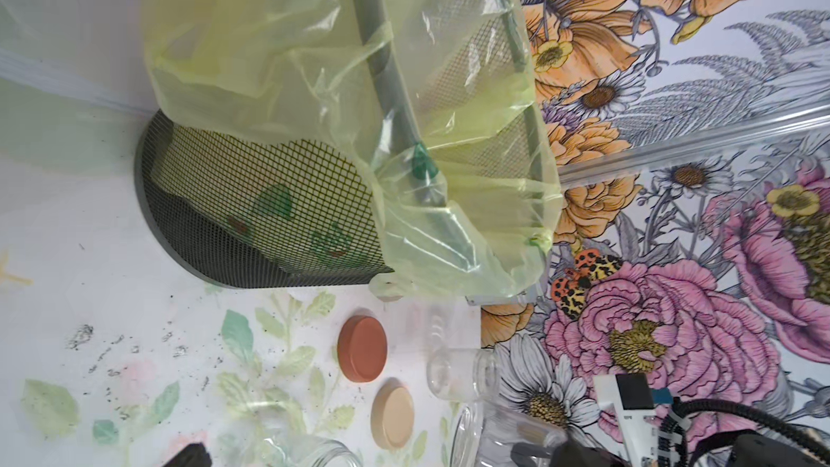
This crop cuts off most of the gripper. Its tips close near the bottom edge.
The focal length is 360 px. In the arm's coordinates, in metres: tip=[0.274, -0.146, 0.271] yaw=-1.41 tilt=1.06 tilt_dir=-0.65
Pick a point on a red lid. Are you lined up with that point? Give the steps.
Red lid: pixel (361, 338)
Going straight down, the gripper lands at: (94, 381)
Offset right in the image ≈ 0.272 m
Offset up in the image ≈ 0.024 m
Image right, in the arm's axes = (cos(yaw), sin(yaw)) = (cos(-1.41), sin(-1.41)) = (0.160, -0.987)
Image up, in the arm's axes = (-sin(yaw), cos(yaw)) = (0.987, 0.160)
Move = offset right × image right + offset up × image up = 0.272 × (0.160, -0.987) + 0.024 × (0.987, 0.160) = (0.067, -0.265) m
Goal = tip + move = (0.274, -0.146) + (0.067, -0.265) = (0.341, -0.411) m
Length of the move = √(0.067² + (-0.265)²) = 0.273 m
Lined up (within 0.02 m)? 0.273 ≥ 0.02, so no
